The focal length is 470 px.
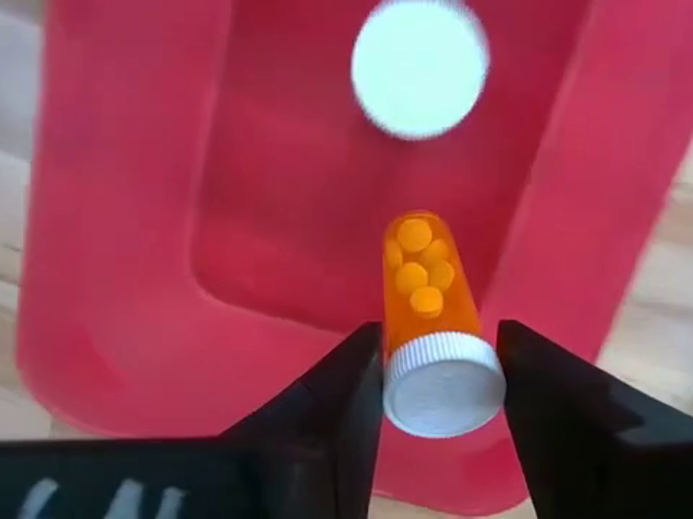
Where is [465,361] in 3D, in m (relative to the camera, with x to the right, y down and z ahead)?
(0.023, 0.020, 0.088)

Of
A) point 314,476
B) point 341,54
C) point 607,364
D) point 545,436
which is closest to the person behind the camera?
point 314,476

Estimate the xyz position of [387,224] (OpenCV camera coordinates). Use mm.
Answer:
(15, -13, 166)

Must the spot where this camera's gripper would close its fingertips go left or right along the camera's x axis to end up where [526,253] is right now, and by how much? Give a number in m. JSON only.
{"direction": "right", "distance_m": 0.042}

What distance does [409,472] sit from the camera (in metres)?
0.194

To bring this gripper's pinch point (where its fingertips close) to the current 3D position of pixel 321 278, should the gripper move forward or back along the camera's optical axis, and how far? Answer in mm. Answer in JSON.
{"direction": "forward", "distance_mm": 67}

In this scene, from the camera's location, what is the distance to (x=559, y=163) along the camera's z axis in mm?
155

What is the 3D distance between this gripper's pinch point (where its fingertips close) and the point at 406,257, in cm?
2.4

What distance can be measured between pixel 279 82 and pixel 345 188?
4.0 centimetres

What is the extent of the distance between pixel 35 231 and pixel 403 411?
0.501 feet

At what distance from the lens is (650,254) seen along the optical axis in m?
0.161

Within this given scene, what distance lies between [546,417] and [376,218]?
0.103m

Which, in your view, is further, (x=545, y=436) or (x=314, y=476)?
(x=545, y=436)

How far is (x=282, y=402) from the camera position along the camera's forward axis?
0.069m

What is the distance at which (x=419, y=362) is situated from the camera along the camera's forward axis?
88mm

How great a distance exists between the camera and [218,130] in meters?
0.162

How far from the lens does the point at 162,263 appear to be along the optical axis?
177mm

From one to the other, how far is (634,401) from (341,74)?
0.129m

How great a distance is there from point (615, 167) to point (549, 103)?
34 millimetres

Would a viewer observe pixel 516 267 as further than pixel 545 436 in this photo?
Yes

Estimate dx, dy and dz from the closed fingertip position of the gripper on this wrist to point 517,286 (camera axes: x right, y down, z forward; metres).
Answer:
(0.040, -0.008, 0.062)

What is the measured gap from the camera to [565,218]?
0.160 m

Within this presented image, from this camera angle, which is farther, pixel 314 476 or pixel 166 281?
pixel 166 281

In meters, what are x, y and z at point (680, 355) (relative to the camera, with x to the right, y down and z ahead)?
(0.132, 0.038, 0.170)

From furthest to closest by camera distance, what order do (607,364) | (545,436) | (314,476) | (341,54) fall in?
1. (607,364)
2. (341,54)
3. (545,436)
4. (314,476)

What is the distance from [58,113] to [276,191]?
2.95 inches

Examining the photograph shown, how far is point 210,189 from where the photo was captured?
168 millimetres
